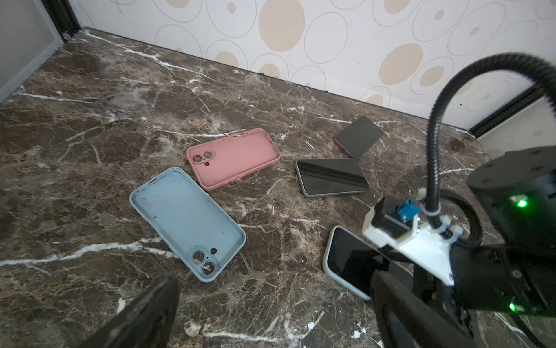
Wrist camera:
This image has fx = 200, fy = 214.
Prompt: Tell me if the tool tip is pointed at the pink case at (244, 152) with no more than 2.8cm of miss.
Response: no

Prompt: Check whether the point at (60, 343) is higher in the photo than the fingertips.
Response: no

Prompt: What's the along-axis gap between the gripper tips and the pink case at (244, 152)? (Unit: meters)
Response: roughly 0.261m

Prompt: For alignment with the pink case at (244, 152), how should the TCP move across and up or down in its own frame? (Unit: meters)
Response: left by 0.051m; down by 0.035m

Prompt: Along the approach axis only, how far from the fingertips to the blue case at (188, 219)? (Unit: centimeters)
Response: roughly 14.8cm

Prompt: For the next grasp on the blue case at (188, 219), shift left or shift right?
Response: left

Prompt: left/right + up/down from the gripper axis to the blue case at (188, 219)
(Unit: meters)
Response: left by 0.114m; down by 0.080m

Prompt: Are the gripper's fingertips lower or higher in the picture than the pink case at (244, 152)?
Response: lower

